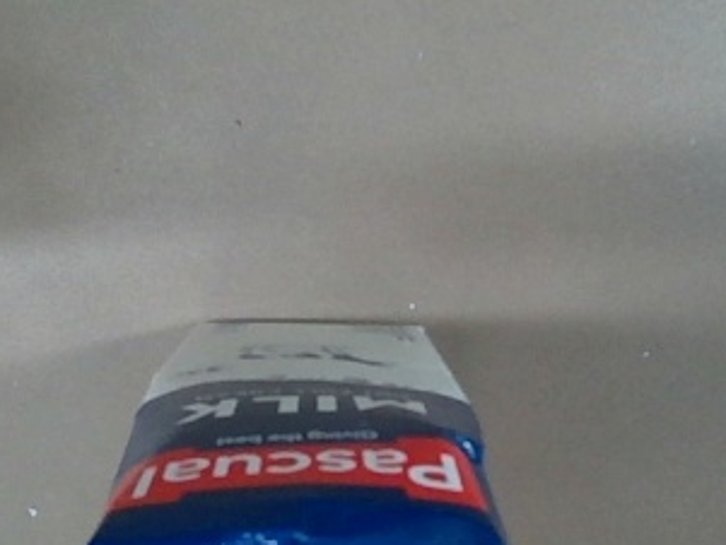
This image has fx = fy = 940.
The distance between the camera and the spot at pixel <493, 177> comes out to 30cm.
The camera sees the spot at pixel <454, 143> at a depth of 30cm.
The distance between the camera and the spot at pixel <242, 317> comes out to 30cm.
Relative to the camera, the spot at pixel <698, 295> sits at a depth of 31cm.
